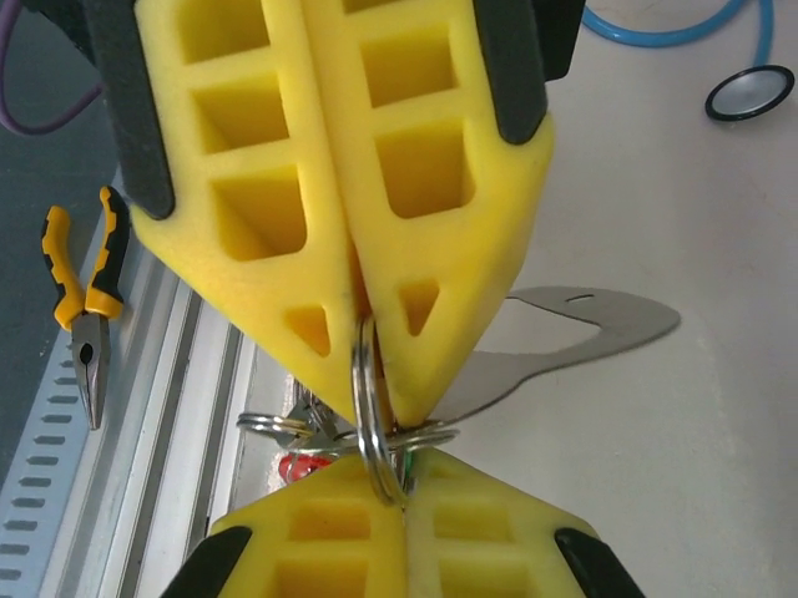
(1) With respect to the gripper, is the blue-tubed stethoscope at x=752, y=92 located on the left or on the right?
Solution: right
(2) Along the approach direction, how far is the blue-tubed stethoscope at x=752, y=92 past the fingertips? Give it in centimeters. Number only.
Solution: 26.6
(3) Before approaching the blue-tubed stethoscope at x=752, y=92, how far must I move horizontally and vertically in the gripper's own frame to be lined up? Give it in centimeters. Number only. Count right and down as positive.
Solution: (22.1, -5.1)
